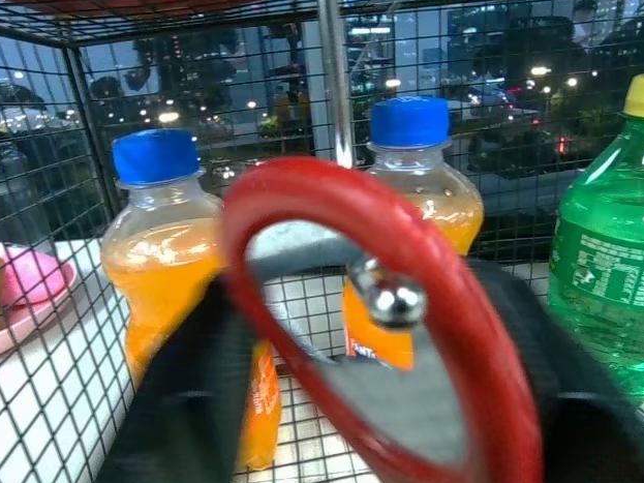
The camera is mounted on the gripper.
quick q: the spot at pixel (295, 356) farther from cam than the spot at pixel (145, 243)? no
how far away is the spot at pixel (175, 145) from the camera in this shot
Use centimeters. I'd say 14.9 cm.
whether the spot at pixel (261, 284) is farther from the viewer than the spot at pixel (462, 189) no
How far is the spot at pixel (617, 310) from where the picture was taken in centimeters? Depth: 17.4 cm.
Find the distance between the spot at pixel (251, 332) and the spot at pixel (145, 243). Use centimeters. Just about 8.4 cm.
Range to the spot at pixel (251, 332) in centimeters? 7.8 cm.
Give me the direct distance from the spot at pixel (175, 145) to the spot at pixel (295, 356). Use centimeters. The distance is about 10.1 cm.
